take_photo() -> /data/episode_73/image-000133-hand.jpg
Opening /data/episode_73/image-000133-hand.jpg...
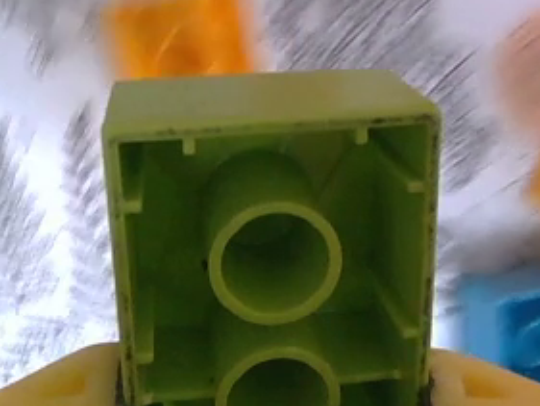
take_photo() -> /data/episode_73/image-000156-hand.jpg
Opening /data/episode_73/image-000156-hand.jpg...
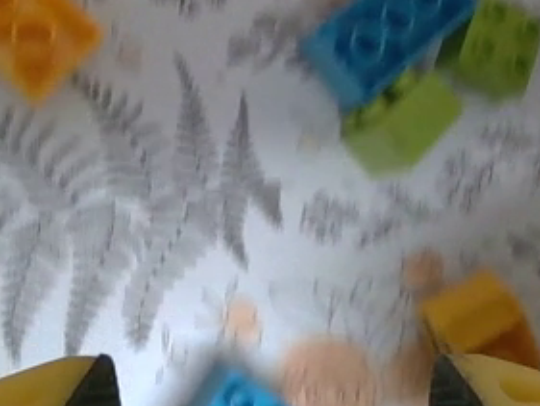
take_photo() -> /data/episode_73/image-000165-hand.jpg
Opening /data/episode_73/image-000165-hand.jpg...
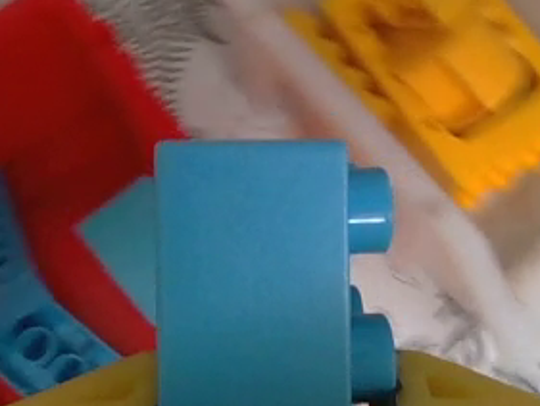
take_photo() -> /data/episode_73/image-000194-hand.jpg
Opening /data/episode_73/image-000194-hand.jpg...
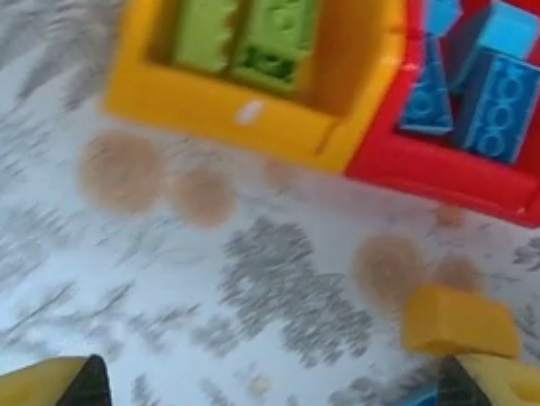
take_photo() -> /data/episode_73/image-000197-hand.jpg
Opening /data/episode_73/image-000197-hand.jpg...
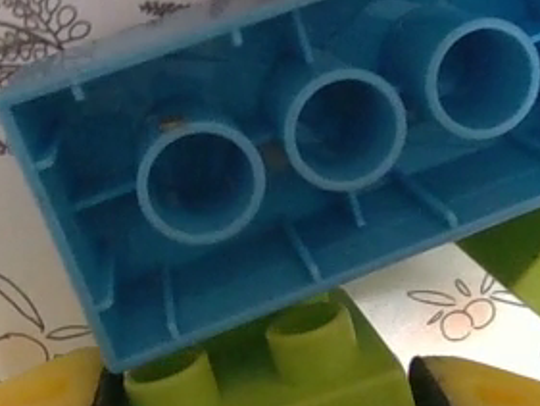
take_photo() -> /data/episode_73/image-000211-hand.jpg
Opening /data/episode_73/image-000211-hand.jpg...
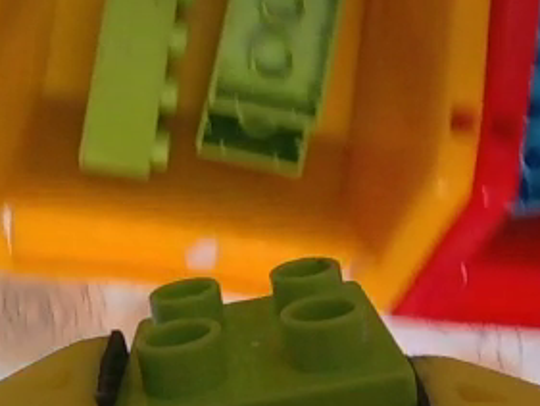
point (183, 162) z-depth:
22.1 centimetres
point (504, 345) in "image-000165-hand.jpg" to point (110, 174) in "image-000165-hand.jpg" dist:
16.8 centimetres
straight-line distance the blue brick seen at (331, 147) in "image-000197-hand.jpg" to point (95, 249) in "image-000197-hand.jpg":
2.9 centimetres
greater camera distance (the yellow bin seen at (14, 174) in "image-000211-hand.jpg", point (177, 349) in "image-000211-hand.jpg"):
The yellow bin seen at (14, 174) in "image-000211-hand.jpg"
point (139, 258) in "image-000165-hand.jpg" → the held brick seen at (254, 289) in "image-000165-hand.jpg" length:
20.1 centimetres
